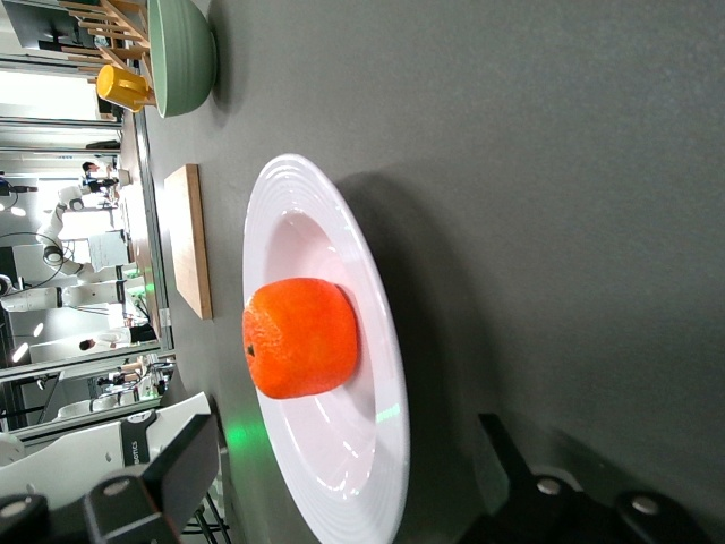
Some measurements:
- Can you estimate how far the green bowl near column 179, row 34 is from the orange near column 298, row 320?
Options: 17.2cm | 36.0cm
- 36.0cm
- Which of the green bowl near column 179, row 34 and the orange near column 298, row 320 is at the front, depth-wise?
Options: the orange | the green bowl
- the orange
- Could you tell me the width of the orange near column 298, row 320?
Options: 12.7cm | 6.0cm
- 6.0cm
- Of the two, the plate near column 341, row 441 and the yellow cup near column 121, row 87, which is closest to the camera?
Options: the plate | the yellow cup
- the plate
